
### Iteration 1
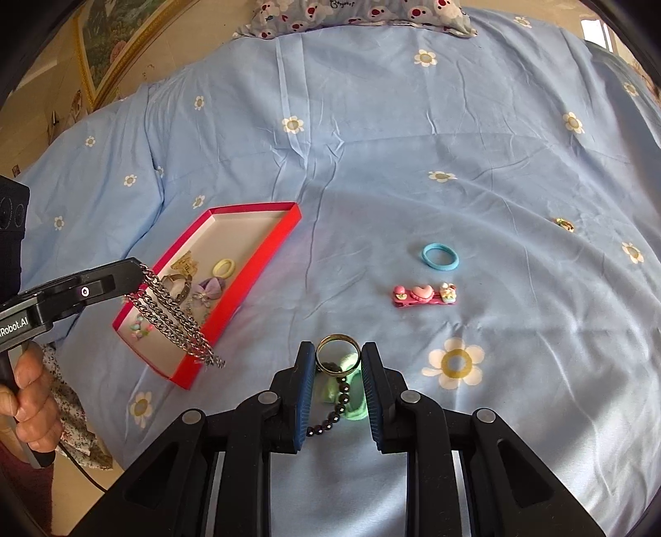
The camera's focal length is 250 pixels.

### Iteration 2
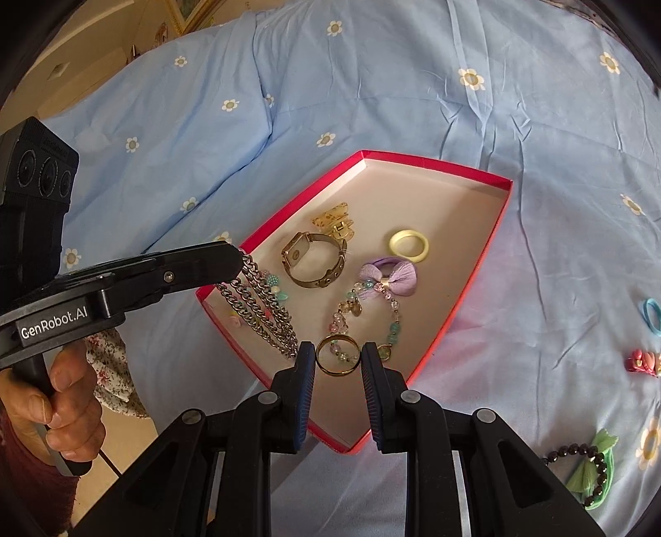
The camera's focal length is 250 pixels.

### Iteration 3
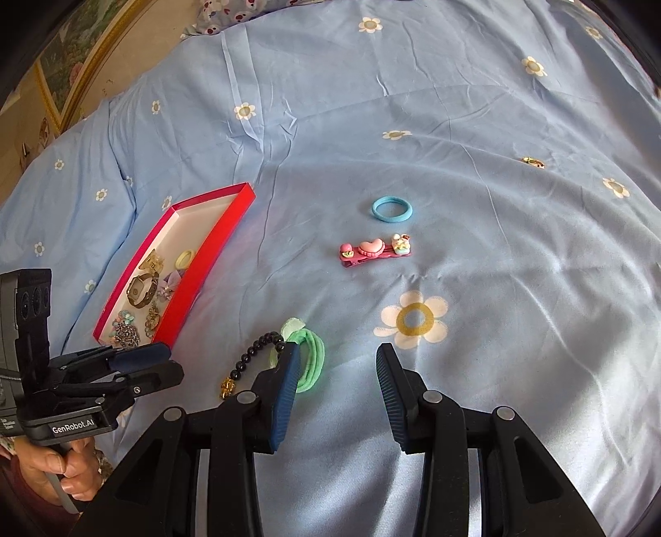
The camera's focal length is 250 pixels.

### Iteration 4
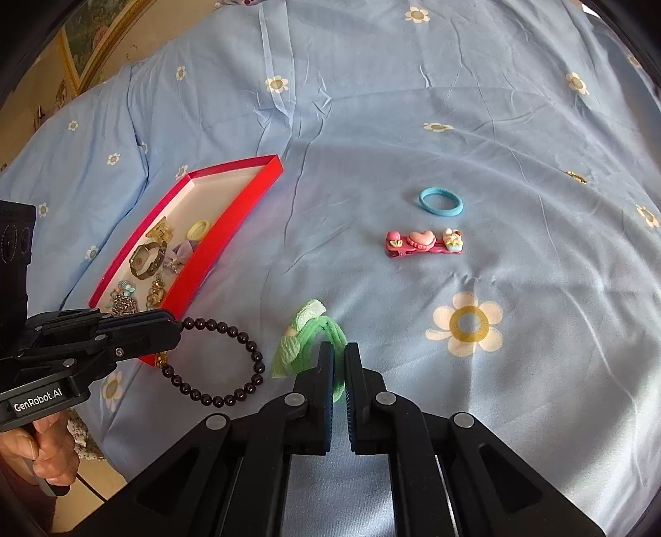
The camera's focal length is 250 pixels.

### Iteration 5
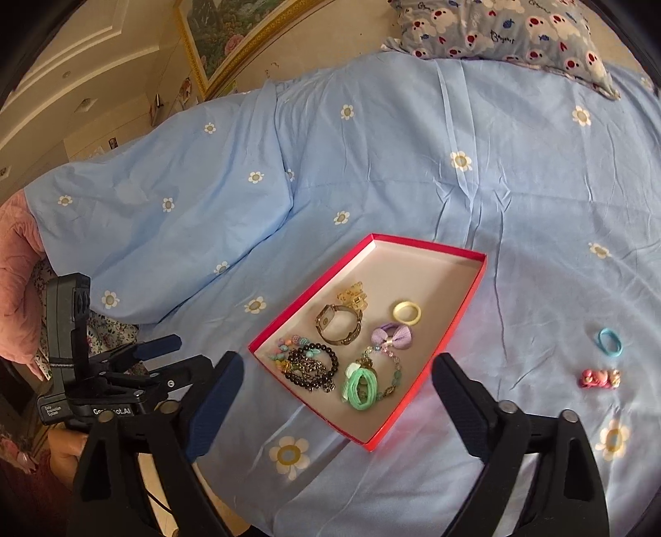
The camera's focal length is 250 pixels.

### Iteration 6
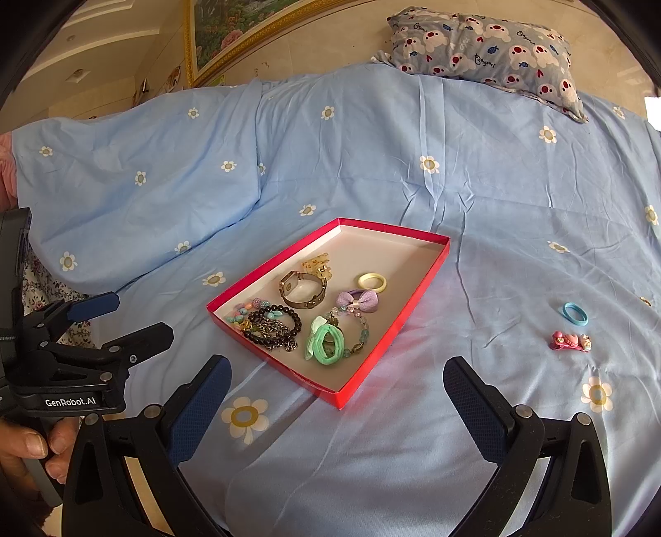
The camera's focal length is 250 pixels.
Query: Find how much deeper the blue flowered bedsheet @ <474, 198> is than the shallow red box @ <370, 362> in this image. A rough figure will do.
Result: ~10 inches
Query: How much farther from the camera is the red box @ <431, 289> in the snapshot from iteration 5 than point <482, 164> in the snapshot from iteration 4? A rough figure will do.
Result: 4 inches
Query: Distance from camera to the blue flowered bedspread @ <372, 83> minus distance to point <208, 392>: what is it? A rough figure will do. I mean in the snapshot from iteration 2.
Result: ~7 inches
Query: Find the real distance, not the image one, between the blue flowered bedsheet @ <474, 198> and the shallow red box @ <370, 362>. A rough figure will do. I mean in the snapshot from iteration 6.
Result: ~17 inches
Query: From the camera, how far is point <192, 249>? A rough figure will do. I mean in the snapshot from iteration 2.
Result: ~4 inches
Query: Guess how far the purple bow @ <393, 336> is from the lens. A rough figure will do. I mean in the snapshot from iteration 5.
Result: ~11 inches
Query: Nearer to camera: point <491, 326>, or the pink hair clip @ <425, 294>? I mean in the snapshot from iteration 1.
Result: point <491, 326>
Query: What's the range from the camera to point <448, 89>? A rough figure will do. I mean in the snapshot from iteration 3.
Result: ~12 inches
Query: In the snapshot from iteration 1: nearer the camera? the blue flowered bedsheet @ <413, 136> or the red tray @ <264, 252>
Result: the red tray
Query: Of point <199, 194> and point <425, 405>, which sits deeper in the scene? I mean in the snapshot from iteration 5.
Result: point <199, 194>
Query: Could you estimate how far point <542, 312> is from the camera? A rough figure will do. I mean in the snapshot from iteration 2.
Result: ~6 inches
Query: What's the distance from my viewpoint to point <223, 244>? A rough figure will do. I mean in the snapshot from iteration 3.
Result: ~12 inches
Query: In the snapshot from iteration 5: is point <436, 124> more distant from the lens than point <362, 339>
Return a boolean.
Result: true
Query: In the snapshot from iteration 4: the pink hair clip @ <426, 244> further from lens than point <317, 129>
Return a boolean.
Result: false
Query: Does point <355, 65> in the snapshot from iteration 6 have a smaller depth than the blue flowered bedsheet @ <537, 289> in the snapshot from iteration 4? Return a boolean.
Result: false
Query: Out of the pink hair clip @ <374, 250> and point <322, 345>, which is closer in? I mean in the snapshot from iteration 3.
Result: point <322, 345>
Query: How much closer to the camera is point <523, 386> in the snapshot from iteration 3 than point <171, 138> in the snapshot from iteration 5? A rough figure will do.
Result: 20 inches
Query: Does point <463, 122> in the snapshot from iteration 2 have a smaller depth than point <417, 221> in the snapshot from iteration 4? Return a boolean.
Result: false
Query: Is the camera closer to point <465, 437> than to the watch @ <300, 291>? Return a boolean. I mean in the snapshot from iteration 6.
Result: true
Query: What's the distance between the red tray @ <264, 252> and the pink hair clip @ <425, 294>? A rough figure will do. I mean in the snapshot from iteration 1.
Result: ~8 inches
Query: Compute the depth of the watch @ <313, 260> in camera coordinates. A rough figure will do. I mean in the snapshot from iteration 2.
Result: ~10 inches
